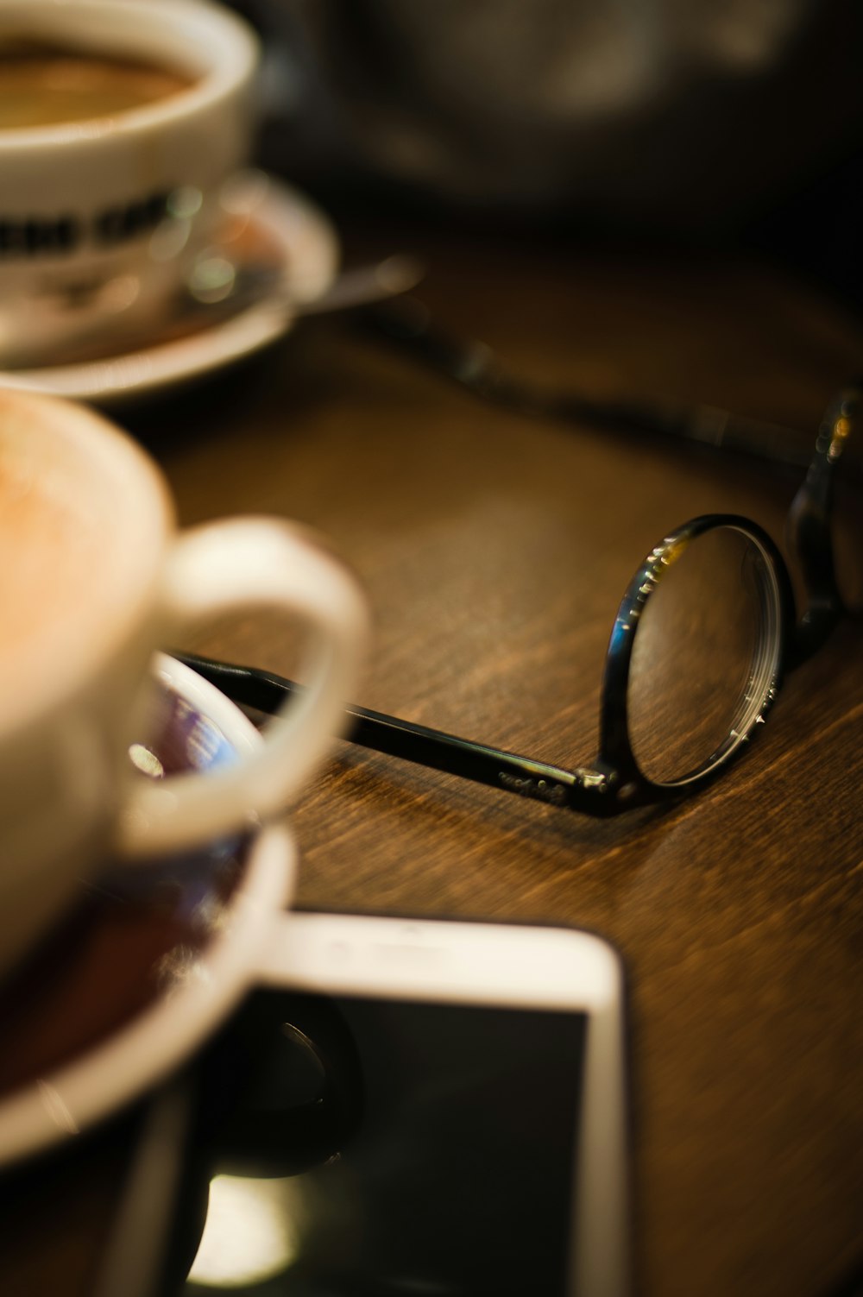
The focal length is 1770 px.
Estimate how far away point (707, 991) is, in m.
0.258
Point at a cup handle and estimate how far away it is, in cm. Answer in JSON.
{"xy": [305, 717], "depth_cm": 23.2}
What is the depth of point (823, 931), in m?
0.267
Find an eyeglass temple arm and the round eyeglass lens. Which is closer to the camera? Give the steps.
Eyeglass temple arm: pixel (571, 405), depth: about 39.4 cm
Round eyeglass lens: pixel (702, 655), depth: about 29.6 cm
Depths: 29.6 < 39.4
Closer: round eyeglass lens
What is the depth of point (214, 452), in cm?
37.7
